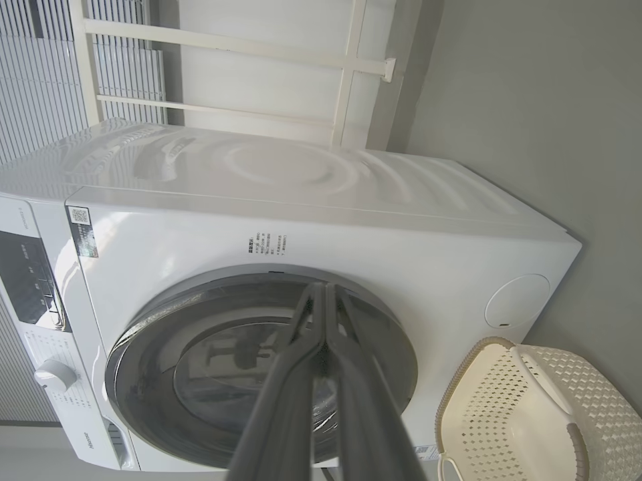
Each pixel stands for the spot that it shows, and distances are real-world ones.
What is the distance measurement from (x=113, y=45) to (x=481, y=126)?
124.5 cm

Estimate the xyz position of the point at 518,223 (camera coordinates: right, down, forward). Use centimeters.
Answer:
(30.9, -2.6, 51.8)

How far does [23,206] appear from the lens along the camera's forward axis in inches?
14.93

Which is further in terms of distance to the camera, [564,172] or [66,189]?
[564,172]

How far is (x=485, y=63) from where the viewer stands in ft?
2.650

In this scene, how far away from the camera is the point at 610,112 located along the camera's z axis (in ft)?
1.593

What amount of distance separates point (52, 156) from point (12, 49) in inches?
45.12

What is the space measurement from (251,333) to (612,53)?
2.226 ft

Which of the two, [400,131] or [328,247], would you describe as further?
[400,131]

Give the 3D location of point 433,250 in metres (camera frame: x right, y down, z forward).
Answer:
(0.150, 0.014, 0.443)

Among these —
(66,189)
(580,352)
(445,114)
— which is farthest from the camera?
(445,114)

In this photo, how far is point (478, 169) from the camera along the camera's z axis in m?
0.784

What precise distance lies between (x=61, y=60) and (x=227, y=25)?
63.5 centimetres

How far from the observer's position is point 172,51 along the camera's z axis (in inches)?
46.45

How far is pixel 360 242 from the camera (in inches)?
16.77

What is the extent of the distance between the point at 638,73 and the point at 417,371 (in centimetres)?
52.3

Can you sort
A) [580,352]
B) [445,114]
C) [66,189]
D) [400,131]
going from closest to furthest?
[66,189]
[580,352]
[445,114]
[400,131]

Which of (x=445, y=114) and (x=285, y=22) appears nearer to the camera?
(x=445, y=114)

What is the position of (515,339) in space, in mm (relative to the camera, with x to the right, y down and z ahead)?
(322, 165, 532)

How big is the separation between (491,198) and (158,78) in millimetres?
1225

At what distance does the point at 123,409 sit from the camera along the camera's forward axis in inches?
18.00

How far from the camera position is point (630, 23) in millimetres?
468

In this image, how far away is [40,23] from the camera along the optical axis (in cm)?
115.3
